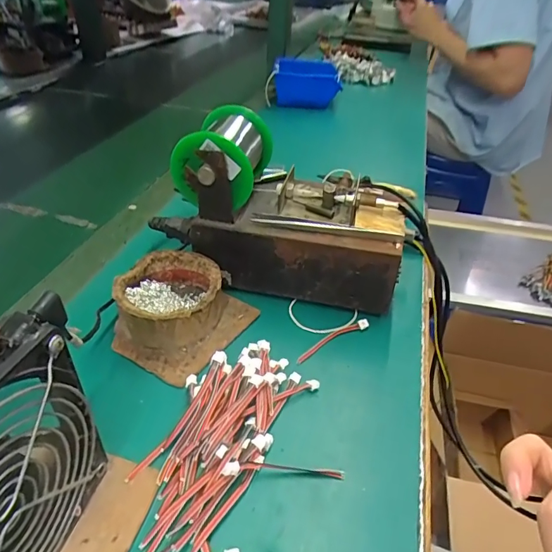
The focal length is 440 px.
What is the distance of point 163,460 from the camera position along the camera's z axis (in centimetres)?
27.5

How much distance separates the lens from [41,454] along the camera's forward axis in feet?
0.677

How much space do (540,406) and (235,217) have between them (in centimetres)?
106.2

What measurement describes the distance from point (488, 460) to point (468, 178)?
2.828ft

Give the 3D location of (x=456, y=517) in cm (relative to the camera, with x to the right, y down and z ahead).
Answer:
(32.3, 43.3, 79.0)

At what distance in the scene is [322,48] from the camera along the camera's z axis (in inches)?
50.67

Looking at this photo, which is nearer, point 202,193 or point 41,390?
point 41,390

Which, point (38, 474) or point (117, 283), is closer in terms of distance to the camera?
point (38, 474)

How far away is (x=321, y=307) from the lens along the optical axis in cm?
39.9

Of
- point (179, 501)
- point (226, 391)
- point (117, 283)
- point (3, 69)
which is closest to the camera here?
point (179, 501)

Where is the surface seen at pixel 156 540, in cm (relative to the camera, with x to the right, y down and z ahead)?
(-6.4, 14.3, 23.8)

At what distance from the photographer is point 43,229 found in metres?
0.489

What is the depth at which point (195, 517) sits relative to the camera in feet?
0.805

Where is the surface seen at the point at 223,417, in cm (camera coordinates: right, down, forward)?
(-3.4, 9.2, 28.8)

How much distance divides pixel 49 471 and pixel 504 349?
1026 millimetres

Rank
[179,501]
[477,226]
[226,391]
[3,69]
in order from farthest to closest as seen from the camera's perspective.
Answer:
[477,226], [3,69], [226,391], [179,501]

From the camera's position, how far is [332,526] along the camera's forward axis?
0.830 ft

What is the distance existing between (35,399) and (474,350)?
1025 mm

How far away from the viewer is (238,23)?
1640 mm

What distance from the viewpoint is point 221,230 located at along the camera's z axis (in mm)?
374

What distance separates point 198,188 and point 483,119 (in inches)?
47.61

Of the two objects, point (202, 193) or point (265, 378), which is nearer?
point (265, 378)

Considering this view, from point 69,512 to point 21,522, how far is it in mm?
37
